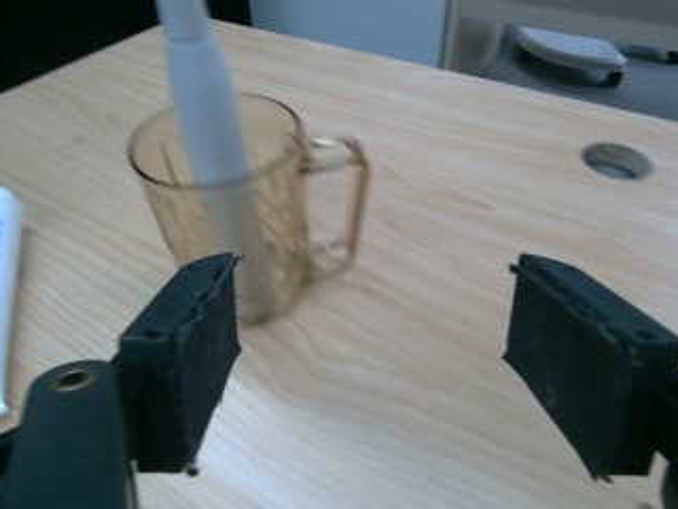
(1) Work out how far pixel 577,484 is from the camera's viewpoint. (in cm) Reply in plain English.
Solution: Relative to the camera, pixel 577,484 sits at a depth of 19.3 cm.
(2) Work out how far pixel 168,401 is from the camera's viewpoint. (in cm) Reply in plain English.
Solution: Relative to the camera, pixel 168,401 sits at a depth of 6.9 cm.
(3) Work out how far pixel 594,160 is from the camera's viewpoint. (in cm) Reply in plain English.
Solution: Relative to the camera, pixel 594,160 sits at a depth of 35.5 cm.
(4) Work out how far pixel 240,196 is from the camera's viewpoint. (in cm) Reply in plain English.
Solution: Relative to the camera, pixel 240,196 sits at a depth of 19.1 cm.
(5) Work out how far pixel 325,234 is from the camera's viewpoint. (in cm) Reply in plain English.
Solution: Relative to the camera, pixel 325,234 sits at a depth of 30.4 cm.
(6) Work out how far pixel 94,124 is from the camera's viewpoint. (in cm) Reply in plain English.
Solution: Relative to the camera, pixel 94,124 sits at a depth of 41.7 cm.
